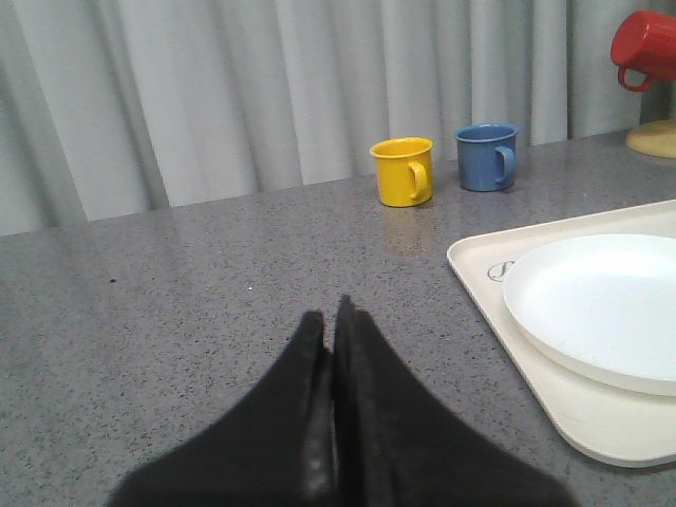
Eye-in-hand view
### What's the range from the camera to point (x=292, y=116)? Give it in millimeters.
about 738 millimeters

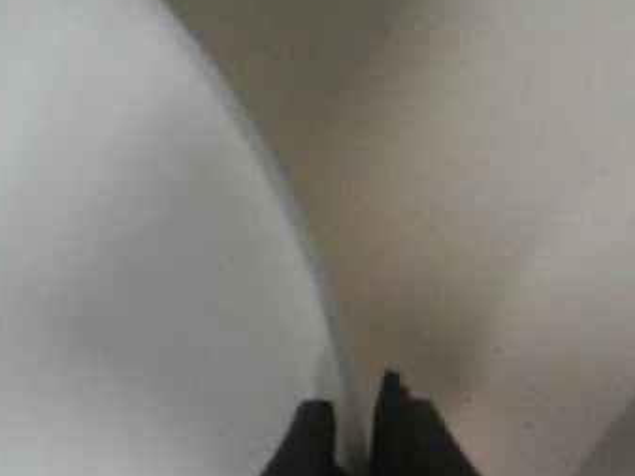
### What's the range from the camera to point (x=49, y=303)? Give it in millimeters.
about 154 millimeters

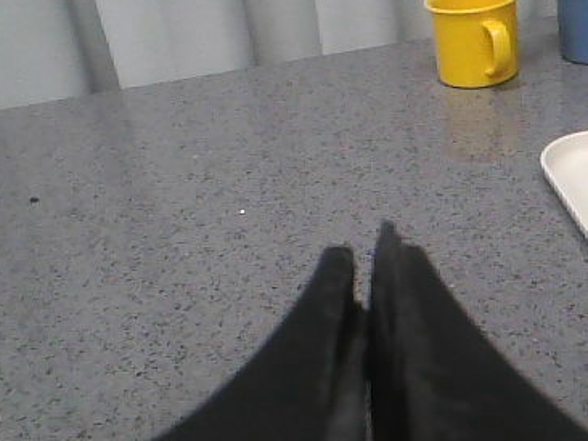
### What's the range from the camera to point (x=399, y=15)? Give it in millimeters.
about 755 millimeters

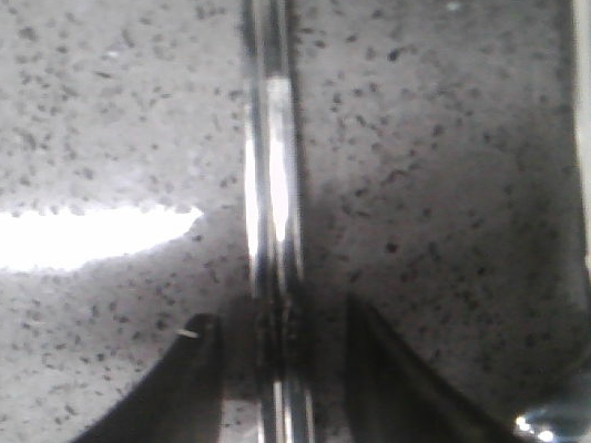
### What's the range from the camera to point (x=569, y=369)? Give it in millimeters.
about 129 millimeters

